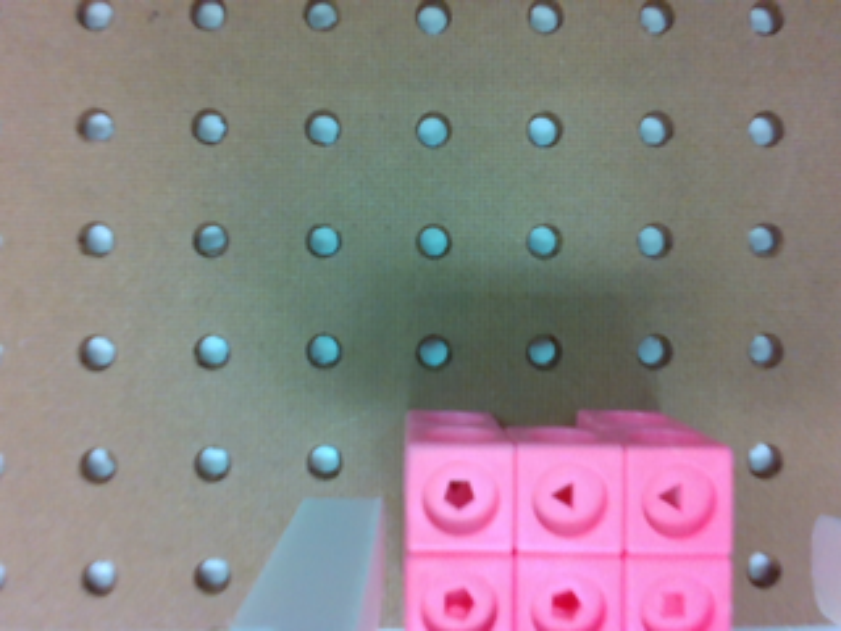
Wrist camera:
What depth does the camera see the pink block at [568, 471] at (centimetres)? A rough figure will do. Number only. 14
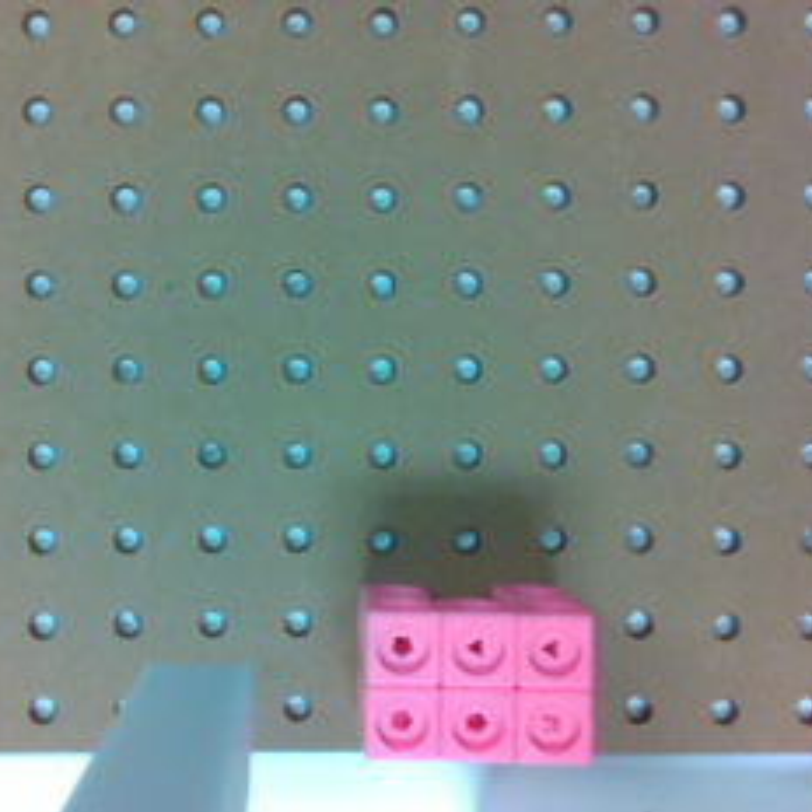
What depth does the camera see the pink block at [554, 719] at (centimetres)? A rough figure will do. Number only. 27
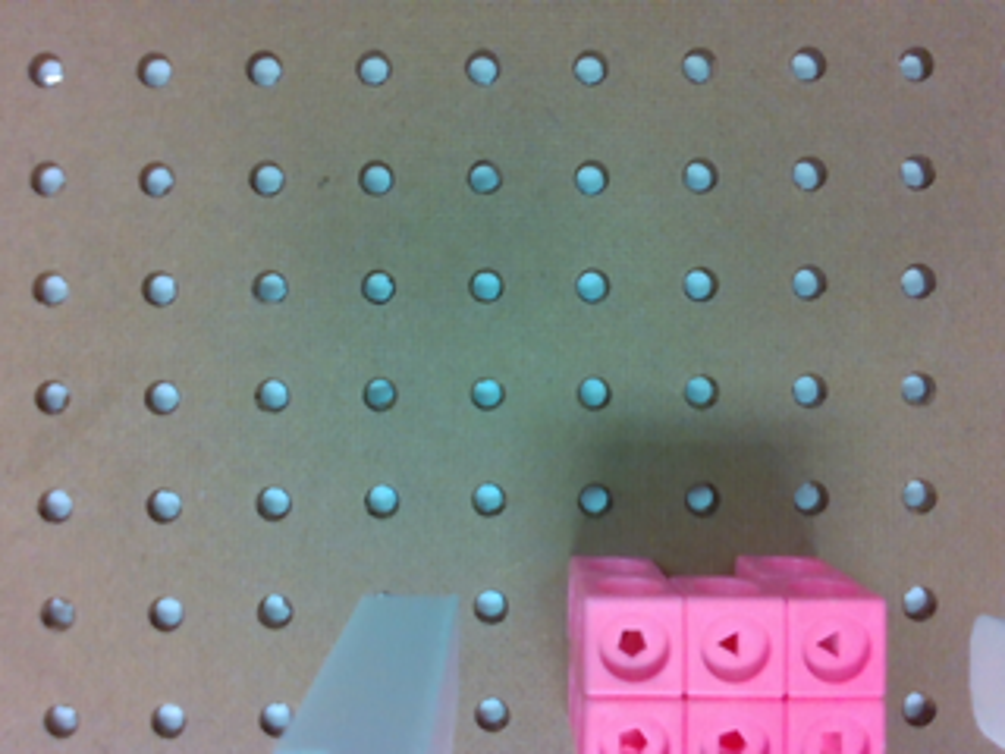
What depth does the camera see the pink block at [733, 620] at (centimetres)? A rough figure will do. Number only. 18
